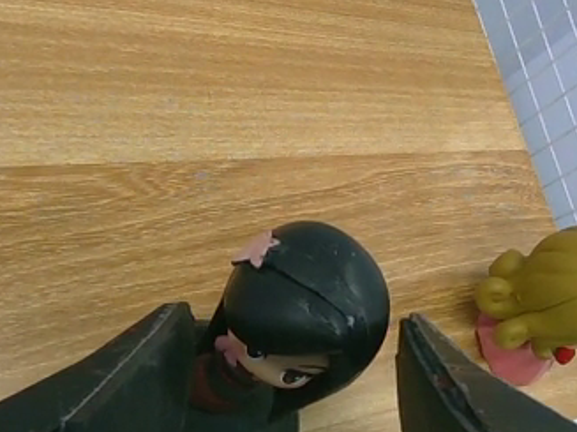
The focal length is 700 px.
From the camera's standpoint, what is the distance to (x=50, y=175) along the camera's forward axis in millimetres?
168

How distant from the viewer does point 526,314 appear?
0.616 feet

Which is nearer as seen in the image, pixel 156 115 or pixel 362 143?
pixel 156 115

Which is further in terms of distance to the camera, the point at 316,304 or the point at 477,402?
the point at 316,304

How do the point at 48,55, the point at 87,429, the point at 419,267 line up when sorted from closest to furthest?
the point at 87,429 < the point at 48,55 < the point at 419,267

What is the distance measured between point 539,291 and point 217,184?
0.298 feet

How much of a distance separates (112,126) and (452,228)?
0.11m

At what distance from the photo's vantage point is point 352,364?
13.0 centimetres

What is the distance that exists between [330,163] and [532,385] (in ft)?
0.31

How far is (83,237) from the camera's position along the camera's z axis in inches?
6.54

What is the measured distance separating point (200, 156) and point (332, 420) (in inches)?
3.08

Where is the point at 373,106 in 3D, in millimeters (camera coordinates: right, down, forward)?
(28, -35, 225)

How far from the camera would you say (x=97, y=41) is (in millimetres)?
189

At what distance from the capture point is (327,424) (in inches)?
6.92

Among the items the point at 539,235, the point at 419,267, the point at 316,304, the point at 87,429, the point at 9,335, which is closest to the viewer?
the point at 87,429

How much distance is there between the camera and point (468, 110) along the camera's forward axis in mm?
246

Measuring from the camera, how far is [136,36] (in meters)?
0.20

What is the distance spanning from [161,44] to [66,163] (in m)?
0.05

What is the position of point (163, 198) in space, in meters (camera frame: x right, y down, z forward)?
(-0.032, -0.004, 0.180)

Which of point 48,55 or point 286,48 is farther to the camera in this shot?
point 286,48

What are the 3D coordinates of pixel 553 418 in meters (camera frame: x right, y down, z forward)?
(0.034, 0.026, 0.085)

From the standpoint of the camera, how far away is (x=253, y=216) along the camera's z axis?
0.19 m

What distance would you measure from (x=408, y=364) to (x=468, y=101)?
15.1cm
